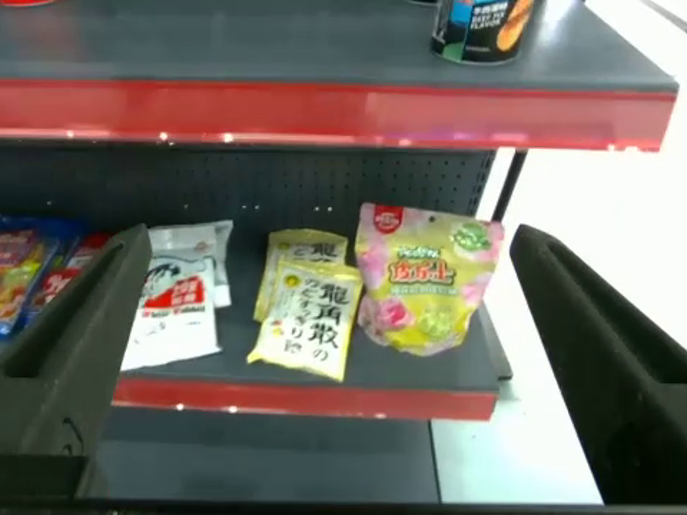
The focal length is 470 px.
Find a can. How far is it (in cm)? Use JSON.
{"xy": [480, 27], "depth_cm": 32.0}
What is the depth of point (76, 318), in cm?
9.0
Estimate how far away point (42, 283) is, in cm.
73.7
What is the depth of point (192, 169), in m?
0.748
